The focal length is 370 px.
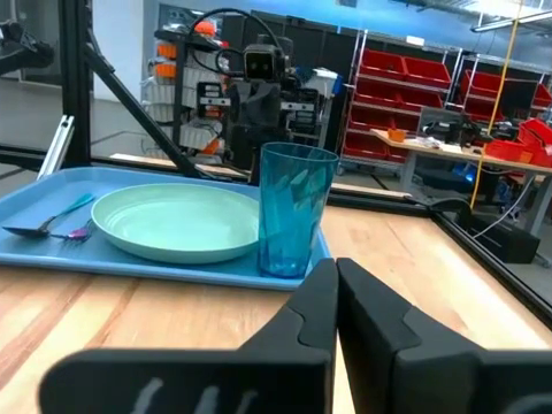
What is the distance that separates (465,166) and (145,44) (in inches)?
153.83

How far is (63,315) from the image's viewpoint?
340 millimetres

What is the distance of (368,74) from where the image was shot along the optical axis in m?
3.956

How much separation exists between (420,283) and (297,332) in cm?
46.7

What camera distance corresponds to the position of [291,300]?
76 mm

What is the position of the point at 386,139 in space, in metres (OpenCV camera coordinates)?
(0.736, -0.445, 2.419)

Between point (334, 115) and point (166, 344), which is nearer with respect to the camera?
point (166, 344)

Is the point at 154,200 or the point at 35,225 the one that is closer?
the point at 35,225

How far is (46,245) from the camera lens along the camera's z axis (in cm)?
44.9

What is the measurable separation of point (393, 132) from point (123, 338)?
2574mm

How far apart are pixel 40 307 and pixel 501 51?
5426 millimetres

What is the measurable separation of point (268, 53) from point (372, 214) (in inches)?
14.37

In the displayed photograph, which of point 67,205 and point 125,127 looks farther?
point 125,127

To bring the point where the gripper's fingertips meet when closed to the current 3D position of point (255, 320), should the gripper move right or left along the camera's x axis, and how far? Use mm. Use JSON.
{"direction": "left", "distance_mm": 36}

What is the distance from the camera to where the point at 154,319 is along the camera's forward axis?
0.351 metres

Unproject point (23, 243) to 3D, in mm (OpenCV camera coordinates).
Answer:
(-295, 43, 448)

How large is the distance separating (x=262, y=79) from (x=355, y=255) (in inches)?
11.48

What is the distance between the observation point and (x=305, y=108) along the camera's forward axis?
0.541 metres

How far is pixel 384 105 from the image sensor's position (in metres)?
4.023

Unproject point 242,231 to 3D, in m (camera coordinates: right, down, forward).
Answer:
(-0.049, 0.036, 0.550)

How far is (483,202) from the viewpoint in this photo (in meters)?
3.472

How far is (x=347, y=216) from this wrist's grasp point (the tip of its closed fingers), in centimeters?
59.5

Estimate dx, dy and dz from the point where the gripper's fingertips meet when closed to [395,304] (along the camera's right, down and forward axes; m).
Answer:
(0.007, 0.000, -0.035)

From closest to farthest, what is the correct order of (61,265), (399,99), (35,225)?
(61,265)
(35,225)
(399,99)

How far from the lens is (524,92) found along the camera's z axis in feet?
11.070

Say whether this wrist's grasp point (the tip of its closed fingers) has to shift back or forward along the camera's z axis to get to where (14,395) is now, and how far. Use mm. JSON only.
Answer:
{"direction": "forward", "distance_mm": 150}

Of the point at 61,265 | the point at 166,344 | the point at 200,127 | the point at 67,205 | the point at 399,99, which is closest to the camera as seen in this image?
the point at 166,344
